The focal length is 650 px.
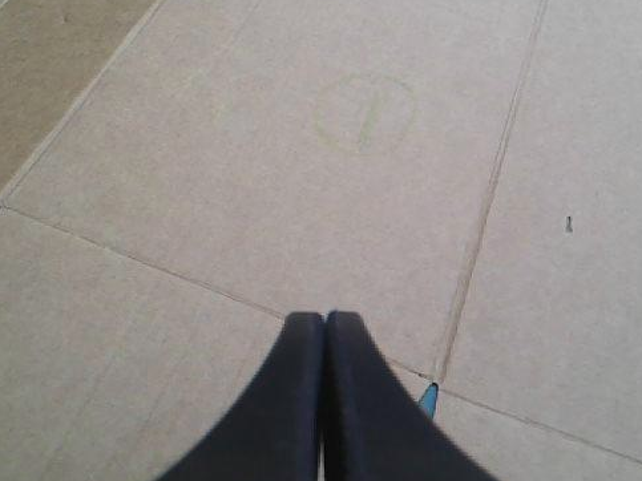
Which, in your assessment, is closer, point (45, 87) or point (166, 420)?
point (166, 420)

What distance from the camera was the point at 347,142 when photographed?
0.30 meters

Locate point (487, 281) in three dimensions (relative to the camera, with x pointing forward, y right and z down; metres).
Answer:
(0.266, 0.066, 0.016)

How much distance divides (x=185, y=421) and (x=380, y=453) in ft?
0.57

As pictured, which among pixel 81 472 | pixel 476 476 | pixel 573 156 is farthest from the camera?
pixel 573 156

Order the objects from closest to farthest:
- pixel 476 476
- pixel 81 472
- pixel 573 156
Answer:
1. pixel 476 476
2. pixel 81 472
3. pixel 573 156

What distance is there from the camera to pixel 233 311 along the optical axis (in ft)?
0.84

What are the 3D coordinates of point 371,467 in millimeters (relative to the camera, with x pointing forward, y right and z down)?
(75, 6, 25)

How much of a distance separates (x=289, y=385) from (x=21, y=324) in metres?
0.20

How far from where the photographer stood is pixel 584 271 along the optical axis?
0.27m

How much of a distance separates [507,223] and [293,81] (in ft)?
0.41

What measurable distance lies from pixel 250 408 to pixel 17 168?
9.56 inches

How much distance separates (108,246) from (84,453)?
3.18 inches

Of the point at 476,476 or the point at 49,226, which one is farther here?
the point at 49,226

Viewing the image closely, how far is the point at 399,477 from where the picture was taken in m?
0.07

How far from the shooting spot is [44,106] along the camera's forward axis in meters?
0.31

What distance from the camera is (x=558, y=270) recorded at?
26.9cm

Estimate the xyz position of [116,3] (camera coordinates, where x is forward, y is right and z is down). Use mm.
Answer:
(350, -112, -130)

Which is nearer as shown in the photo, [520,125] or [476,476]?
[476,476]

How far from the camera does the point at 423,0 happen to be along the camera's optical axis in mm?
355

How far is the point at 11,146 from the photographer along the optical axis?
0.29m

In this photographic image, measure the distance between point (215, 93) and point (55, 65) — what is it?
0.08 metres

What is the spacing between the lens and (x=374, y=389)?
9.2cm
